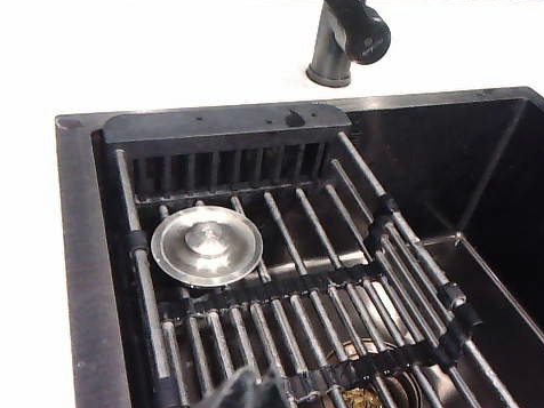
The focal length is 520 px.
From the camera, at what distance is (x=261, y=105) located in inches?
18.39

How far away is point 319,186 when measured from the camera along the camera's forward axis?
505 mm

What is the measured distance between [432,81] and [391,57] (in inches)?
2.45

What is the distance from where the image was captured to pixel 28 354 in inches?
10.73

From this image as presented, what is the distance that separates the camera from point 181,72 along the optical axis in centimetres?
50.6

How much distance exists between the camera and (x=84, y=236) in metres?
0.332

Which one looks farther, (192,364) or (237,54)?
(237,54)

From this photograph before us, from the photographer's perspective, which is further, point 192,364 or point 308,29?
point 308,29

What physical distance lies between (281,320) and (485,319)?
30.5 cm

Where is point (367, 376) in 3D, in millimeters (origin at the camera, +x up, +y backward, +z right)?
(-118, -359, 66)

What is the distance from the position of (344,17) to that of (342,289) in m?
0.223

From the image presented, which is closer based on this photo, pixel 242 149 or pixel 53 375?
pixel 53 375

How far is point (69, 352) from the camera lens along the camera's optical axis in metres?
0.275

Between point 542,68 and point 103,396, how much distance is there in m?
0.617

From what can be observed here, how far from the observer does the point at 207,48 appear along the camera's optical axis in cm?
54.5

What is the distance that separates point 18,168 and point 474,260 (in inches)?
20.27

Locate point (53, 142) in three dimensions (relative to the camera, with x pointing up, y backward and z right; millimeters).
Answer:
(47, -402, -163)

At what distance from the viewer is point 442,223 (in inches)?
25.41

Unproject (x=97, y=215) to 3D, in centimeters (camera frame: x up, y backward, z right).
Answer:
(-0.7, -34.5, -11.2)

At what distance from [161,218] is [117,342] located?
178 millimetres

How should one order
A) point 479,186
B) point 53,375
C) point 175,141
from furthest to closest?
point 479,186, point 175,141, point 53,375

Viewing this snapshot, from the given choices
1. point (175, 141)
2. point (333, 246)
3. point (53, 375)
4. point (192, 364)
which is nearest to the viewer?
point (53, 375)

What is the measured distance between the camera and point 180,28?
0.521m
